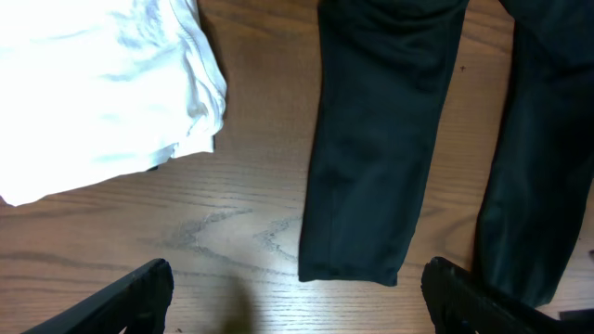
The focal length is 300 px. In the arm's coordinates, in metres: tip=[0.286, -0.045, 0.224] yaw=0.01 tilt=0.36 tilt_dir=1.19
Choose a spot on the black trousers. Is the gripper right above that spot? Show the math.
Black trousers: pixel (388, 38)
Spot straight below the gripper: (267, 170)
Offset right in the image ~ 0.125 m
Offset up in the image ~ 0.141 m
Image right, in the arm's axes = (cos(yaw), sin(yaw)) = (cos(0.01), sin(0.01)) = (1.000, 0.010)
Image up, in the arm's axes = (-sin(yaw), cos(yaw)) = (-0.010, 1.000)
Move = offset right * image right + offset up * image up = 0.125 * (1.000, 0.010) + 0.141 * (-0.010, 1.000) = (0.124, 0.142) m
Goal = tip + move = (0.286, -0.045) + (0.124, 0.142) = (0.410, 0.097) m
Distance to move = sqrt(0.124**2 + 0.142**2) = 0.189 m
Lined up (within 0.02 m)? 0.189 >= 0.02, so no
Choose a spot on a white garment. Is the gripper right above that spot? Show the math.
White garment: pixel (114, 86)
Spot straight below the gripper: (267, 170)
Offset right in the image ~ -0.121 m
Offset up in the image ~ 0.077 m
Image right, in the arm's axes = (cos(yaw), sin(yaw)) = (cos(0.01), sin(0.01)) = (1.000, 0.010)
Image up, in the arm's axes = (-sin(yaw), cos(yaw)) = (-0.010, 1.000)
Move = offset right * image right + offset up * image up = -0.121 * (1.000, 0.010) + 0.077 * (-0.010, 1.000) = (-0.122, 0.076) m
Goal = tip + move = (0.286, -0.045) + (-0.122, 0.076) = (0.164, 0.031) m
Distance to move = sqrt((-0.122)**2 + 0.076**2) = 0.144 m
Lined up (within 0.02 m)? 0.144 >= 0.02, so no
